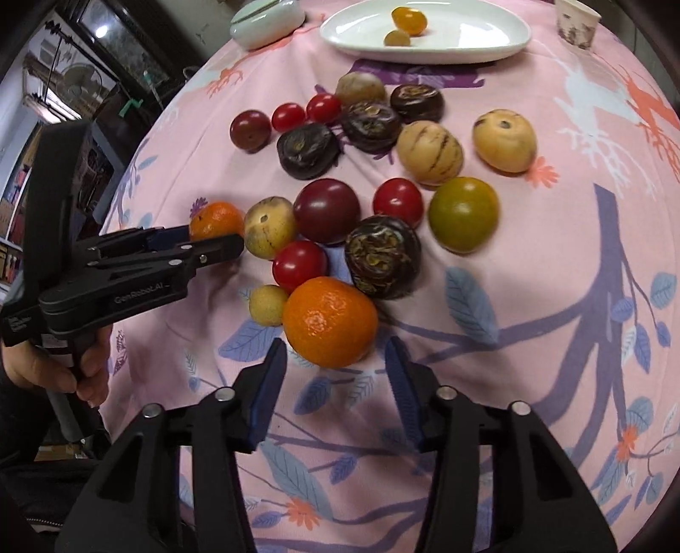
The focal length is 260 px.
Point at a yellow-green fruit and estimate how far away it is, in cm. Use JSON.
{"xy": [267, 300], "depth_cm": 14.8}
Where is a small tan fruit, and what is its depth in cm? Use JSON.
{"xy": [504, 137], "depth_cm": 11.6}
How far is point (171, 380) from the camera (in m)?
0.182
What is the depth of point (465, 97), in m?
0.159
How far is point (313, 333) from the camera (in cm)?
11.5
